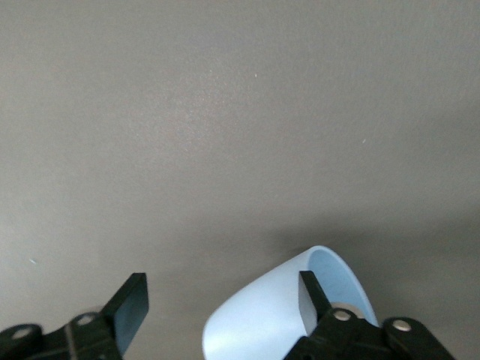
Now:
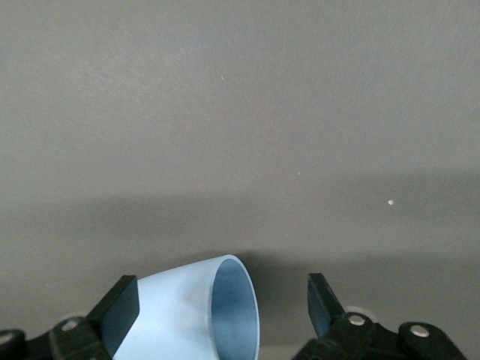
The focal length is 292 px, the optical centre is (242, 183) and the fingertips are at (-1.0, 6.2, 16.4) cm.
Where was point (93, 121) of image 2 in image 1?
[156, 158]
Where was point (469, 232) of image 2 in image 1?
out of view
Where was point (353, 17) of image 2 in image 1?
out of view
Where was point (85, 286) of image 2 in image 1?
[193, 311]
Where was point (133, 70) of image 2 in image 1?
[175, 101]
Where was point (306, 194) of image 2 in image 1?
[380, 160]
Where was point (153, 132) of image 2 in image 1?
[209, 150]
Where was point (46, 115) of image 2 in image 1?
[119, 167]
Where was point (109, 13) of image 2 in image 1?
[142, 59]
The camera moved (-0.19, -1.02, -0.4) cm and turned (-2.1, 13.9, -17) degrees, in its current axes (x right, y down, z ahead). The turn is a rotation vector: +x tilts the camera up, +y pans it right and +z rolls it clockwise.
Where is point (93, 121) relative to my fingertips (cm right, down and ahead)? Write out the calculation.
In image 1: (156, 158)
Lens distortion: small
With the camera's turn undone = (156, 158) rotated by (2.1, -13.9, 17) degrees = (86, 106)
Parallax in y = 106 - 121 = -15 px
Pixels from centre = 106 - 183 = -77 px
Depth = (focal length * move down - pixels from centre * move ahead) / parallax = (292 * (-1.02) - (-77) * (-0.4)) / (-15) = (-297.84 - 30.8) / (-15) = -328.64 / (-15) = 21.9 cm
Right of the camera = (x - centre x) * depth / focal length = (93 - 242) * 21.9 / 292 = -11.2 cm
Down from the camera = (y - centre y) * depth / focal length = (121 - 183) * 21.9 / 292 = -4.6 cm
From the fingertips = (right, down, depth) - fingertips = (-11.2, -4.6, 21.9) - (-1.0, 6.2, 16.4) = (-10.2, -10.8, 5.5) cm
Between the fingers? no
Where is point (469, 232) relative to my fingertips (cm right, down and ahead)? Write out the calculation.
In image 1: out of view, so can't triangulate
Depth ≈ 19.2 cm
Right of the camera ≈ 15.1 cm
Down from the camera ≈ 3.3 cm
From the fingertips = (right, down, depth) - fingertips = (15.1, 3.3, 19.2) - (-1.0, 6.2, 16.4) = (16.1, -2.9, 2.8) cm
Between the fingers? no
